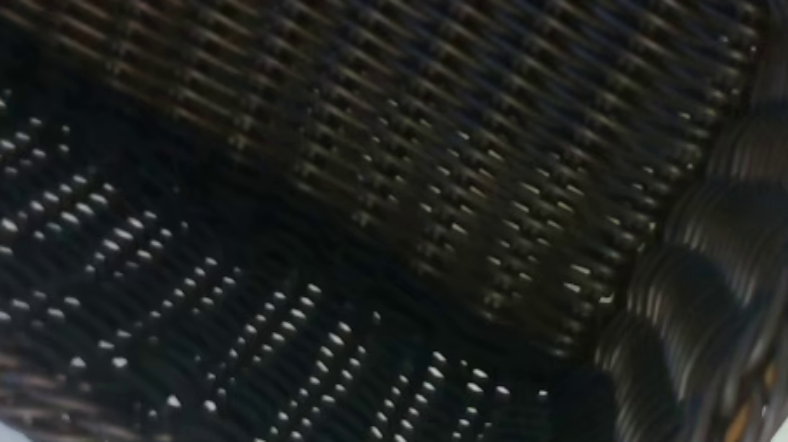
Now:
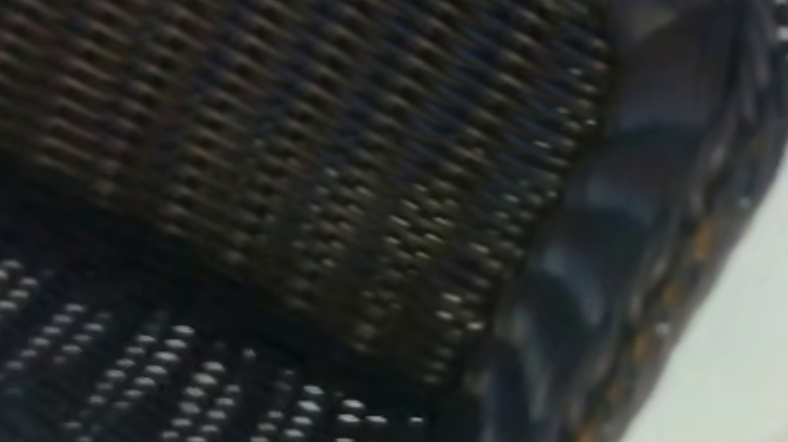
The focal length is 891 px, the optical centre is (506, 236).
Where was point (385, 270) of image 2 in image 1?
[514, 238]
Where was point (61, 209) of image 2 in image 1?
[198, 165]
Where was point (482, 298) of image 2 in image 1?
[614, 271]
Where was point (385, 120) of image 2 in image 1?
[519, 84]
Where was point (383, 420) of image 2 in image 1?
[507, 391]
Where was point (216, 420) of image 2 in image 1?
[347, 381]
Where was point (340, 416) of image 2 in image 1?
[468, 385]
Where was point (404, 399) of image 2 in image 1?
[529, 371]
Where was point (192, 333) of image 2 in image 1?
[320, 293]
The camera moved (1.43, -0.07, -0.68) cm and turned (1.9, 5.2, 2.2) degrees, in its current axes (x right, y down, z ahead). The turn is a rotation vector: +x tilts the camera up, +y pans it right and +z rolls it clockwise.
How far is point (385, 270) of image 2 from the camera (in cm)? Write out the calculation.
Match in image 1: (514, 238)
Lens distortion: small
With the camera's turn undone = (514, 238) rotated by (-1.9, -5.2, -2.2) degrees = (434, 269)
Disparity in x = 434 - 385 = 49 px
Pixels from centre = 434 - 506 = -72 px
Depth = (focal length × move right - pixels from centre × move ahead) / disparity = (891 × 1.43 - (-72) × (-0.68)) / 49 = (1274.13 - 48.96) / 49 = 1225.17 / 49 = 25.0 cm
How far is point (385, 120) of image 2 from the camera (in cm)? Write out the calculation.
Match in image 1: (519, 84)
Lens distortion: small
With the camera's turn undone = (519, 84) rotated by (-1.9, -5.2, -2.2) degrees = (433, 115)
Disparity in x = 433 - 385 = 48 px
Pixels from centre = 433 - 506 = -73 px
Depth = (focal length × move right - pixels from centre × move ahead) / disparity = (891 × 1.43 - (-73) × (-0.68)) / 48 = (1274.13 - 49.64) / 48 = 1224.49 / 48 = 25.5 cm
